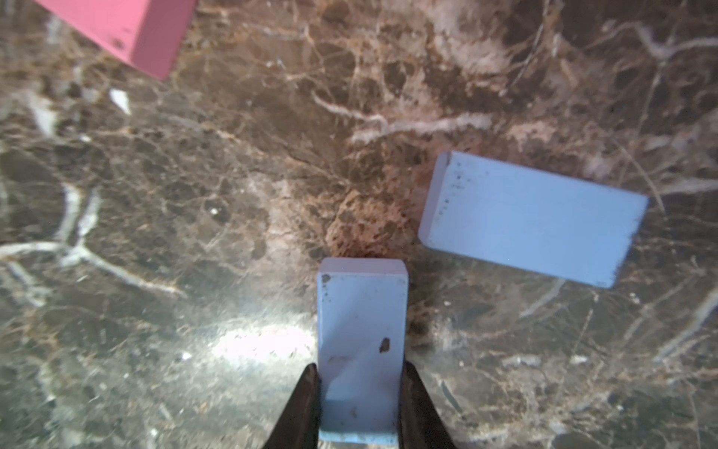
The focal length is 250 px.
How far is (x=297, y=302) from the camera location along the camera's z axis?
10.1 centimetres

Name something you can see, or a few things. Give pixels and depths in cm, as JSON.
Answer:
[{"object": "light blue building block", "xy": [362, 331], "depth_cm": 8.0}]

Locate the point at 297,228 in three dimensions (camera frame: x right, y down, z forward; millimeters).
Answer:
(-22, -1, 95)

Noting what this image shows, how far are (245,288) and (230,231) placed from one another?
22mm

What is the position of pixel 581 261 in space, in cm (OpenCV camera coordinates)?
(7.1, 0.9, 7.9)

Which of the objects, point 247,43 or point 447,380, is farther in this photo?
point 447,380

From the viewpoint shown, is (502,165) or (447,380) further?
(447,380)

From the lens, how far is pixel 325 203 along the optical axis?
92mm

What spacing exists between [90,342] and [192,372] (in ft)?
0.15

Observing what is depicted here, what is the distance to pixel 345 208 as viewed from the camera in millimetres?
93

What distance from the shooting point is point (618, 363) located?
9.9 centimetres

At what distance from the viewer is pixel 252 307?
102 mm

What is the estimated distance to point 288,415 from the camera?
2.72 inches

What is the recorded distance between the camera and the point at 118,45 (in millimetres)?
72

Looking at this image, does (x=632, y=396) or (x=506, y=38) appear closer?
(x=506, y=38)

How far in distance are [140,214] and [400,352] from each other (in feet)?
0.35

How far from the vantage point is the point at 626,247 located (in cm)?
7.7

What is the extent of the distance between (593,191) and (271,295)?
113 millimetres
